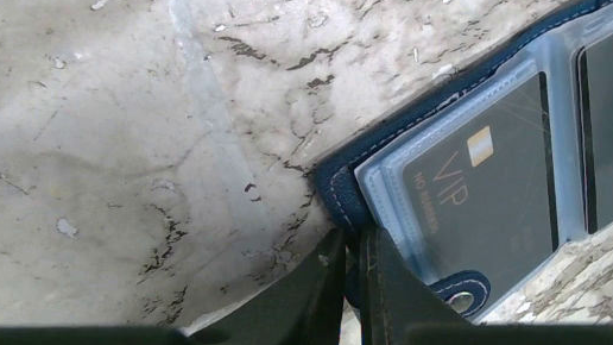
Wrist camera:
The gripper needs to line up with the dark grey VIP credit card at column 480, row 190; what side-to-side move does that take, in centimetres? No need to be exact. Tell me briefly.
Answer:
Close to 4 centimeters right.
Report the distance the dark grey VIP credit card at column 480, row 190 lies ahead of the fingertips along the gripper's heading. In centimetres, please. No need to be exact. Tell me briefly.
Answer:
Something like 2 centimeters.
